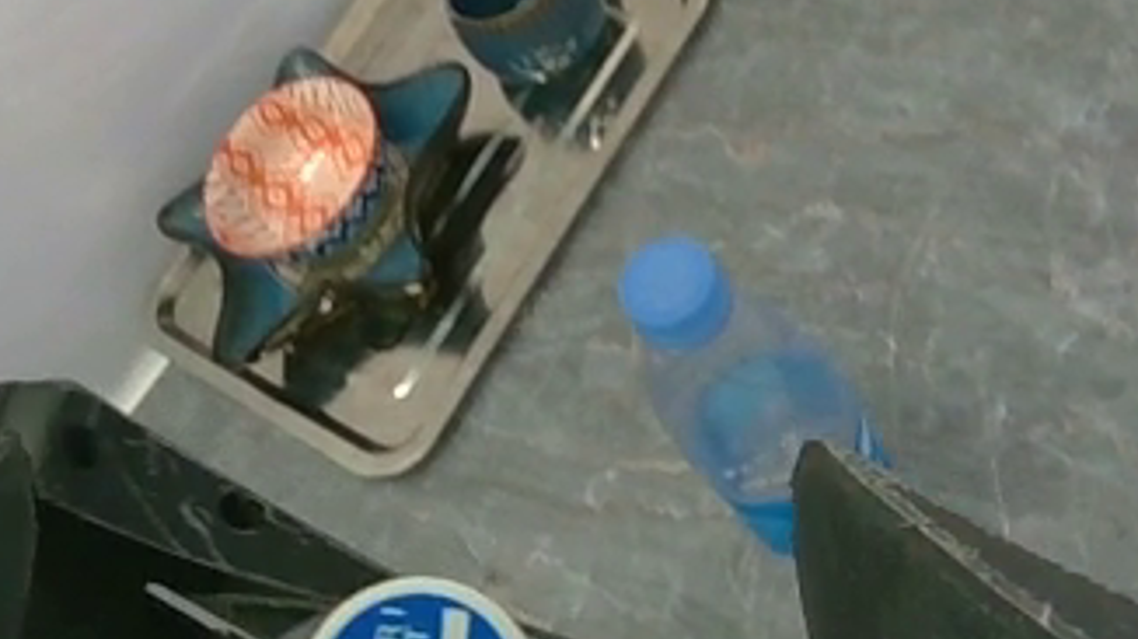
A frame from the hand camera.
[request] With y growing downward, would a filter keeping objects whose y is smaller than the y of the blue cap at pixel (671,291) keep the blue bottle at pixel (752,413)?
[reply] No.
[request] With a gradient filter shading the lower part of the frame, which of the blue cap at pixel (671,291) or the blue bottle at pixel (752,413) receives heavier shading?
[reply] The blue bottle.
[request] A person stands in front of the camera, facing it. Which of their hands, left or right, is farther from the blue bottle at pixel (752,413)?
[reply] Right.
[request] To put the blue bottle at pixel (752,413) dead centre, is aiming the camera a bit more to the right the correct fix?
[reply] Yes.
